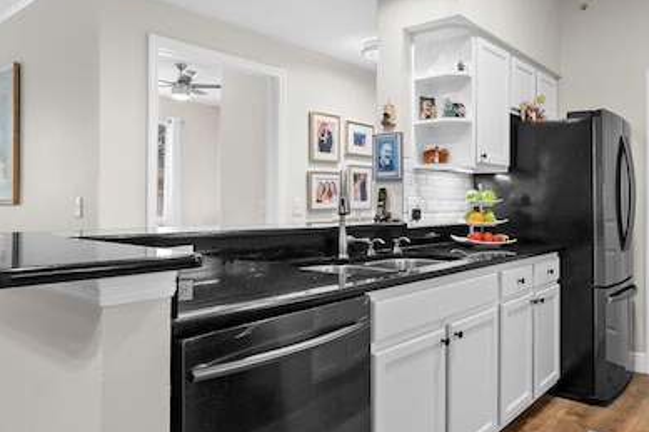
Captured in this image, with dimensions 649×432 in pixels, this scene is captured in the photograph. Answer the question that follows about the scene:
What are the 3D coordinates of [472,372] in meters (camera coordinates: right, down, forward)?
(0.62, 0.65, 2.18)

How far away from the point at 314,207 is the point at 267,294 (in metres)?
2.16

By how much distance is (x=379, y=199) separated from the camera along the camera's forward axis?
3.06 m

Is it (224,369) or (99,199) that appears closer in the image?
(224,369)

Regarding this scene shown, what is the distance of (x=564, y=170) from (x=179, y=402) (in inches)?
107

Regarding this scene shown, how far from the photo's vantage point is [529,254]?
266 centimetres

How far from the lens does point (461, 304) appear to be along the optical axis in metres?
2.11

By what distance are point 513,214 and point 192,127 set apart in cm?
222

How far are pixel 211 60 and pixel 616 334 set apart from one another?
3033mm

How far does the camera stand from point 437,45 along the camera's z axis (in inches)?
123

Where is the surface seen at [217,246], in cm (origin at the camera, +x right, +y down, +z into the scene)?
(-40, 11, 211)

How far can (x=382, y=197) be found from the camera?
305 cm

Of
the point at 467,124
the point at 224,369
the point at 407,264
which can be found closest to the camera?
the point at 224,369

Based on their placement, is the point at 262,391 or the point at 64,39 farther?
the point at 64,39

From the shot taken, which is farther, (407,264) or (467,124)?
(467,124)

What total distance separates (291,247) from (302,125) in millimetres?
1397

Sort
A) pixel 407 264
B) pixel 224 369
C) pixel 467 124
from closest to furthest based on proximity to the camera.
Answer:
pixel 224 369 → pixel 407 264 → pixel 467 124

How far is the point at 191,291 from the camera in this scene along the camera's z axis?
1.50 meters

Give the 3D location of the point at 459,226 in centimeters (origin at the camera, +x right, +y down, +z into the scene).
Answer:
(88, 6, 342)

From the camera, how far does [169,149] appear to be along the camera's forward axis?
3.40 meters

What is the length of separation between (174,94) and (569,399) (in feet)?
10.1

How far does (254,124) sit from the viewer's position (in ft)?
12.0

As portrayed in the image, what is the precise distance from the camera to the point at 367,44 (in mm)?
3370
